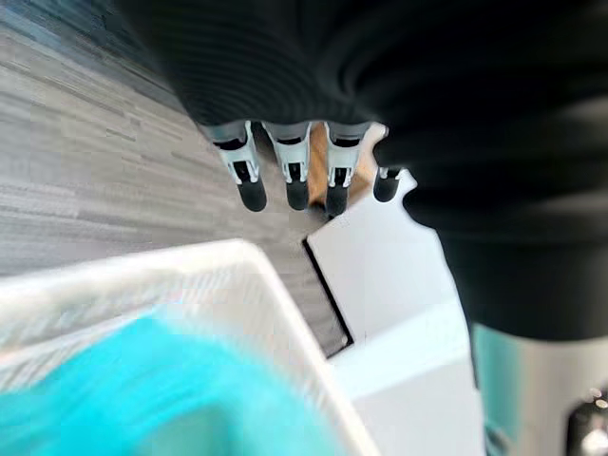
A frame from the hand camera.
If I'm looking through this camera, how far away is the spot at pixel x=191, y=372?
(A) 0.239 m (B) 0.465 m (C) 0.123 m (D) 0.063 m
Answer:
A
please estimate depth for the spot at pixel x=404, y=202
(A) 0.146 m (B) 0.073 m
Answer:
B
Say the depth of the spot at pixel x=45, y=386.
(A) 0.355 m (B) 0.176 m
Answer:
B
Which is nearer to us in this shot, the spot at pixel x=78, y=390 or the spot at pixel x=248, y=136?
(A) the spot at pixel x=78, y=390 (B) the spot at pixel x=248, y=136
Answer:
B
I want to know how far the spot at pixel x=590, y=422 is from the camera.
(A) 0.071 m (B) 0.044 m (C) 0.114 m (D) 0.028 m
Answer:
A
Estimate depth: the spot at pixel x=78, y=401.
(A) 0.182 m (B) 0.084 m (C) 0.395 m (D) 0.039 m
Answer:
A
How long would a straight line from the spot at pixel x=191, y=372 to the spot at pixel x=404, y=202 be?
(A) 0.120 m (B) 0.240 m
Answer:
B
